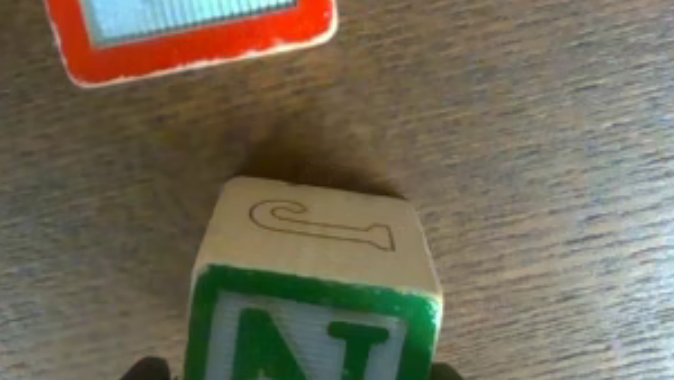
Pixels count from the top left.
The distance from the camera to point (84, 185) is 115mm.
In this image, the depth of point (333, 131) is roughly 113mm.
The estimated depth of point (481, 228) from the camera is 119mm.
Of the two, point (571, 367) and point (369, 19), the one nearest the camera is point (369, 19).
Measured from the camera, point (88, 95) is 109mm away.
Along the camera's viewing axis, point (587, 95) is 112mm out.
